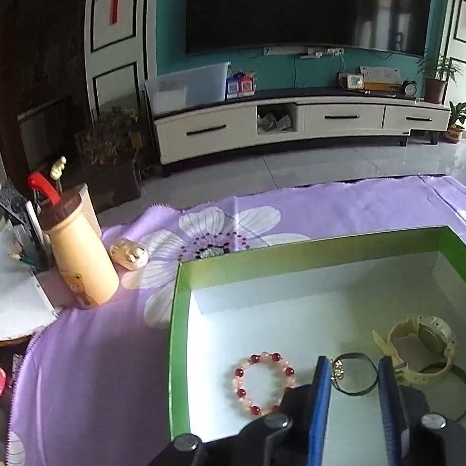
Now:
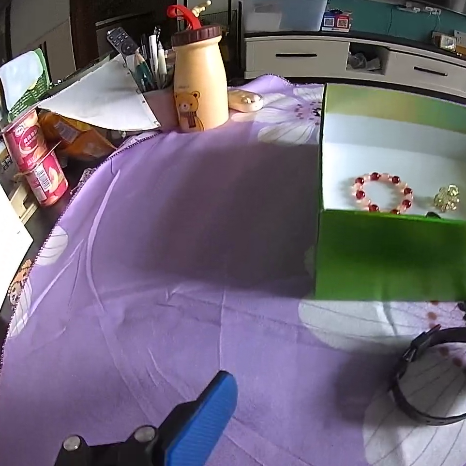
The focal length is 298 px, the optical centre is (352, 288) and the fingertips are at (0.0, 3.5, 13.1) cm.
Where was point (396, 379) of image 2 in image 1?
out of view
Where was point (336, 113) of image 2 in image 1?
[202, 288]
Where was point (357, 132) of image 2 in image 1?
[234, 297]
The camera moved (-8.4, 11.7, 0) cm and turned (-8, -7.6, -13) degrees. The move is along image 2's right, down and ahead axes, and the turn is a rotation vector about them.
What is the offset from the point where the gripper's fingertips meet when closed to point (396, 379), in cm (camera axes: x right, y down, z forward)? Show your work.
Match in image 1: out of view, so can't triangulate
Estimated depth ≈ 15.3 cm
Right of the camera ≈ 2.3 cm
Down from the camera ≈ 4.9 cm
Offset = (right, down, depth) - fingertips = (2.3, 4.9, 15.3) - (0.0, 3.5, 13.1) = (2.3, 1.4, 2.2) cm
Is that point where the fingertips would close? no
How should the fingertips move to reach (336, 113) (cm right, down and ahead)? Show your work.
Match in image 1: (202, 288)
Lens distortion: too large to triangulate
Estimated depth ≈ 27.3 cm
Right of the camera ≈ -1.7 cm
Down from the camera ≈ -18.3 cm
Offset = (right, down, depth) - fingertips = (-1.7, -18.3, 27.3) - (0.0, 3.5, 13.1) = (-1.7, -21.8, 14.2) cm
Is that point where the fingertips would close? no
